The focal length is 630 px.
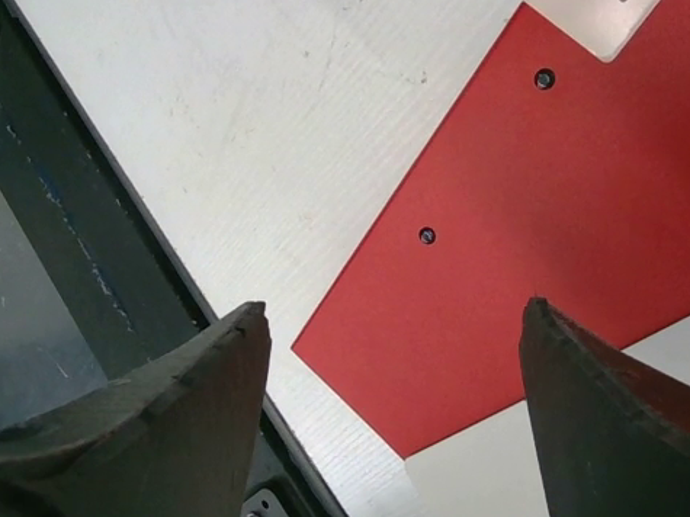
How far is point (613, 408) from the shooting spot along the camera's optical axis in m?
0.082

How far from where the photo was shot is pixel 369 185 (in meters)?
0.319

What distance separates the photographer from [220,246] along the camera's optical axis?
40.2cm

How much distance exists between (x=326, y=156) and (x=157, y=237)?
18.5 cm

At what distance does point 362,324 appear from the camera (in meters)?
0.320

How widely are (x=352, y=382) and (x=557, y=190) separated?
154 mm

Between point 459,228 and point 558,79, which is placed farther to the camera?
point 459,228

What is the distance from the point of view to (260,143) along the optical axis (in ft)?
1.183

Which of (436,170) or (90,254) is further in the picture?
(90,254)

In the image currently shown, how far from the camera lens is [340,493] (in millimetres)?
383

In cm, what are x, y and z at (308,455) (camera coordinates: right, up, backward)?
(-2.2, -12.1, -39.3)

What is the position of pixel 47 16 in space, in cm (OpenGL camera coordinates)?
(-21.4, 17.5, -46.5)

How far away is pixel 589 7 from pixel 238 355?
18.0 centimetres

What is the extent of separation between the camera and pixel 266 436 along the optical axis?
419 mm

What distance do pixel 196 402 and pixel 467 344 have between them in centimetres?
20.5

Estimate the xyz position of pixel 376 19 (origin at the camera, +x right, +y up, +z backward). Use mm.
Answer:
(16, 114, -295)

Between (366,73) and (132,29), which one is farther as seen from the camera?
(132,29)

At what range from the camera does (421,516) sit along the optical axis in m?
0.346

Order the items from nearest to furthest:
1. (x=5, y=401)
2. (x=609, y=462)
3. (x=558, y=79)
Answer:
(x=609, y=462) → (x=558, y=79) → (x=5, y=401)

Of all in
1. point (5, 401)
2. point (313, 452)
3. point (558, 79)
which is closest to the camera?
point (558, 79)

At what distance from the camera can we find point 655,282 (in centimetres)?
22.9

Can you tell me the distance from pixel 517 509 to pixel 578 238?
139mm

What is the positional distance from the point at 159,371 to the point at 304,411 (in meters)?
0.295
